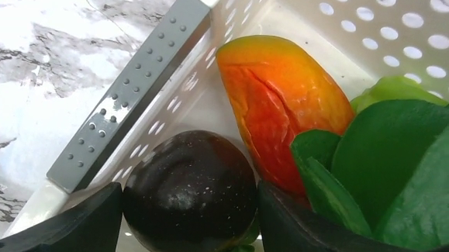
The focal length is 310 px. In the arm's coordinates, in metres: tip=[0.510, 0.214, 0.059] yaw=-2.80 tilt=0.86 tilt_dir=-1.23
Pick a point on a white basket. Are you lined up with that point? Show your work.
White basket: pixel (370, 19)
Going straight down, the gripper lands at: (190, 189)
Error right in the picture ≈ 0.088 m
Error up in the picture ≈ 0.081 m
Picture right, in the arm's axes = (cos(yaw), sin(yaw)) = (cos(-2.80), sin(-2.80)) = (-0.942, -0.335)
Picture up, in the arm's axes = (-sin(yaw), cos(yaw)) = (0.335, -0.942)
Move = error right * picture right + error up * picture up = 0.088 * (-0.942, -0.335) + 0.081 * (0.335, -0.942) = (-0.056, -0.106) m
New position = tip + move = (0.510, 0.214) + (-0.056, -0.106) = (0.454, 0.108) m
Length of the move = sqrt((-0.056)^2 + (-0.106)^2) = 0.120 m
Lined up (within 0.02 m)? 0.120 >= 0.02, so no
